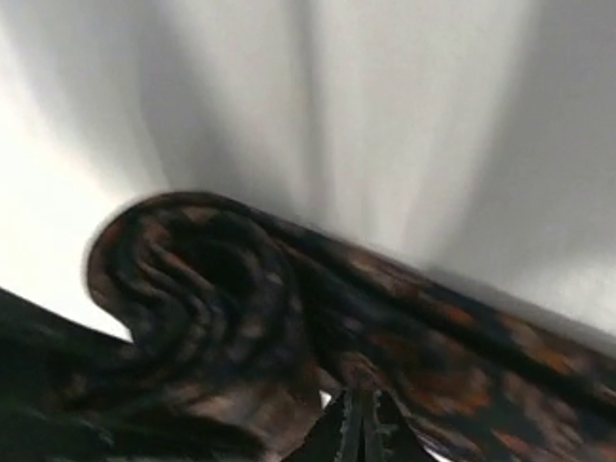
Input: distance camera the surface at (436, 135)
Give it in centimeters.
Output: about 11.9 centimeters
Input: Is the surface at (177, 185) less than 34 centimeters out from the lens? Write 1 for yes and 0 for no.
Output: 1
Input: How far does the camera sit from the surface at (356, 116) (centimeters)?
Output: about 12.7 centimeters
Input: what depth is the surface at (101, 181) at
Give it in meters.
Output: about 0.193 meters
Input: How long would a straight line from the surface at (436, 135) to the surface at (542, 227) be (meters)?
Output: about 0.022 meters
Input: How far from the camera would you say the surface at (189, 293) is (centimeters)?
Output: about 15.2 centimeters
